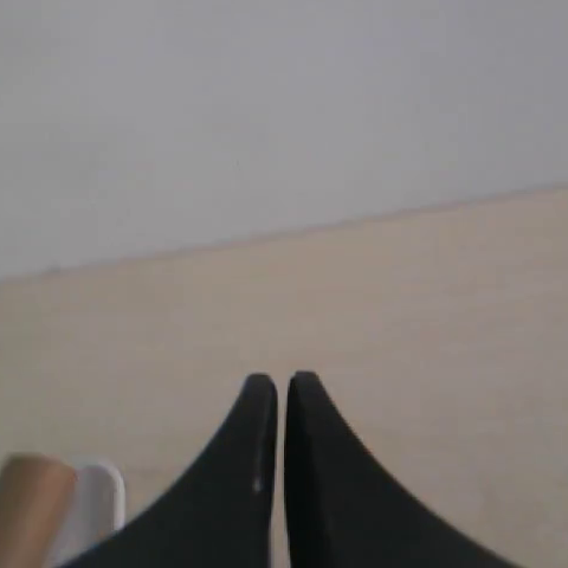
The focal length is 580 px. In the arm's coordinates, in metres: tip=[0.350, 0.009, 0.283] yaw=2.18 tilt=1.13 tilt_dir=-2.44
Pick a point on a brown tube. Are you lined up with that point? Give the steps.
Brown tube: at (15, 529)
Where the gripper would land if it went straight down: below the picture
Gap right in the picture ≈ -0.212 m
Gap up in the picture ≈ 0.074 m
Picture right, in the arm's axes = (cos(yaw), sin(yaw)) = (cos(2.18), sin(2.18)) = (-0.572, 0.820)
Picture up, in the arm's axes = (-sin(yaw), cos(yaw)) = (-0.820, -0.572)
Move = gap right * picture right + gap up * picture up = -0.212 * (-0.572, 0.820) + 0.074 * (-0.820, -0.572) = (0.061, -0.216) m
Target = tip + move = (0.350, 0.009) + (0.061, -0.216) = (0.411, -0.207) m
Distance to move = sqrt(0.061^2 + (-0.216)^2) = 0.224 m
Lined up (within 0.02 m)? 0.224 >= 0.02, so no
